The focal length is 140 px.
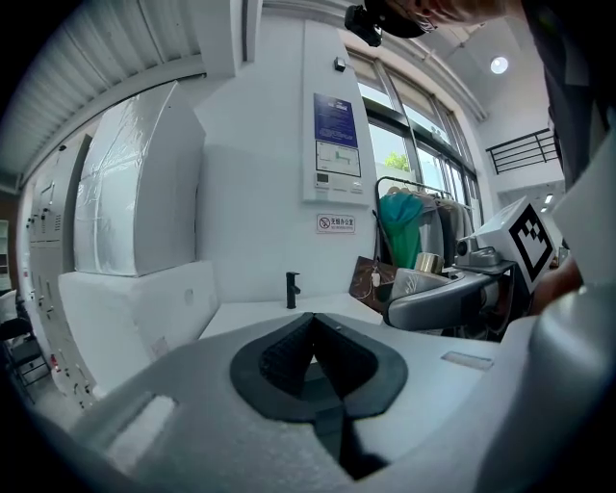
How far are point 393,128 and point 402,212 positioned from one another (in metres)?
1.397

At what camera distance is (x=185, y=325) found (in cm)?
34.0

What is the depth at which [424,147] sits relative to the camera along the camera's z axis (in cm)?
151.2

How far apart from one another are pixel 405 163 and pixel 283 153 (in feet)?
5.185

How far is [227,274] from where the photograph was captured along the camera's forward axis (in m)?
0.662

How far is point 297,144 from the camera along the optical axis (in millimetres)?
755

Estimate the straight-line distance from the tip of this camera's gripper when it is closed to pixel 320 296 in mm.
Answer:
726

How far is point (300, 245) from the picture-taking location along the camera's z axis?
30.17 inches

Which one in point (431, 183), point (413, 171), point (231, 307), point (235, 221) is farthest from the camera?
point (431, 183)

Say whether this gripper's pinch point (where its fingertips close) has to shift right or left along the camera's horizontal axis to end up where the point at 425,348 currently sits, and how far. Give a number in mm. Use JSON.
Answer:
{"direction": "right", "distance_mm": 43}

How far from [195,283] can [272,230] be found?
423 millimetres

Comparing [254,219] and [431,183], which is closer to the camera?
[254,219]

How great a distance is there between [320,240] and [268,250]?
28.9cm

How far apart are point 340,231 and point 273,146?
24.39 inches

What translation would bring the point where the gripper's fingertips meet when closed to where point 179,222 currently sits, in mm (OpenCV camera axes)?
(-498, -136, 329)

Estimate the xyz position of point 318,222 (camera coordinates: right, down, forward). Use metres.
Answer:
(0.048, -0.120, 0.793)

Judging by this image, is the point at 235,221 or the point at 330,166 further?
the point at 330,166

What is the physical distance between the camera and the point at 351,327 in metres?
0.084

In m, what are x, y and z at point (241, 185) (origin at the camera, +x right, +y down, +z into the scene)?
(-0.352, -0.307, 0.680)

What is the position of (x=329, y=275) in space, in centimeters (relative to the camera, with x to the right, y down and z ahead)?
(11.5, 17.7, 80.8)

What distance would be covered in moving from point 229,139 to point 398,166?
5.572 feet

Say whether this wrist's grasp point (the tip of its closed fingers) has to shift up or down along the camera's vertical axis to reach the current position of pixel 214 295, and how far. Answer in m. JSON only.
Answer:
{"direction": "down", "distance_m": 0.190}

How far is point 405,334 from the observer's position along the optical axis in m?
0.062

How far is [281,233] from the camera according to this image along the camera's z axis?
0.739 metres

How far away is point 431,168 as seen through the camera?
1.585 metres

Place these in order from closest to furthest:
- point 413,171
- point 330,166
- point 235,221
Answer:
point 235,221 < point 330,166 < point 413,171
